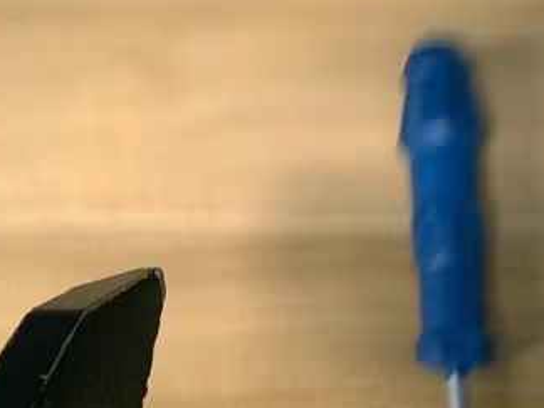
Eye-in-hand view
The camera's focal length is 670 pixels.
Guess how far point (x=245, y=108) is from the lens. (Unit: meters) 0.201
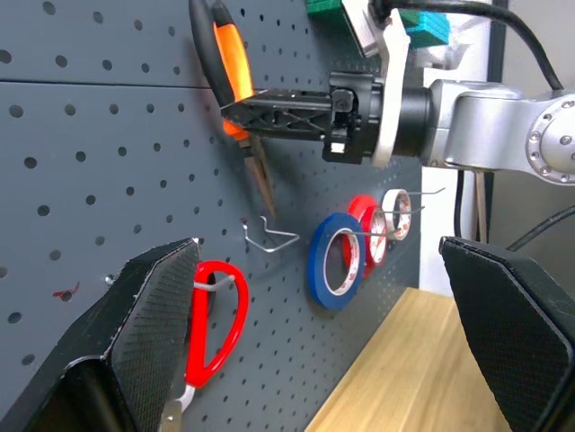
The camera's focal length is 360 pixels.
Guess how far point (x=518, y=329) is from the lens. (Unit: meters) 0.070
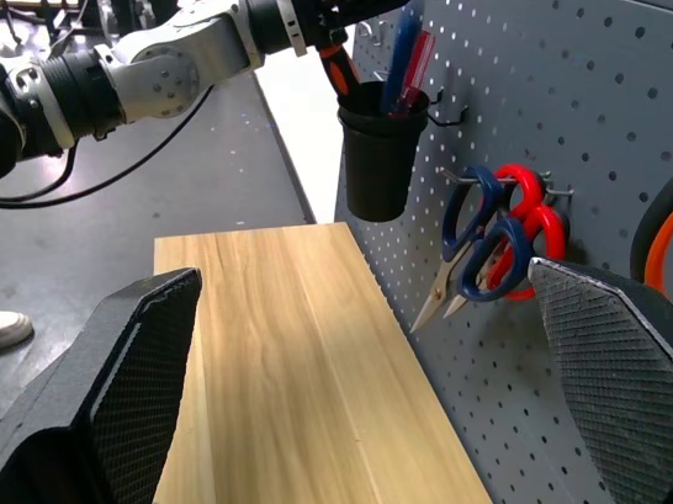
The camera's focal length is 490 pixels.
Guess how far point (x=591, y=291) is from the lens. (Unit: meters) 0.085
